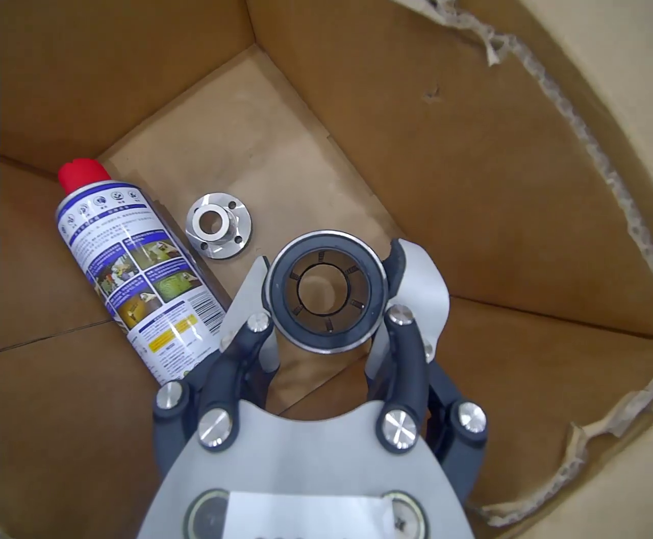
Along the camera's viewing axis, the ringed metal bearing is 10 cm out.
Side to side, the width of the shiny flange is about 6 cm.
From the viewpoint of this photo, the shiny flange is 21 cm away.
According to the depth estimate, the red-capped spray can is 15 cm from the camera.
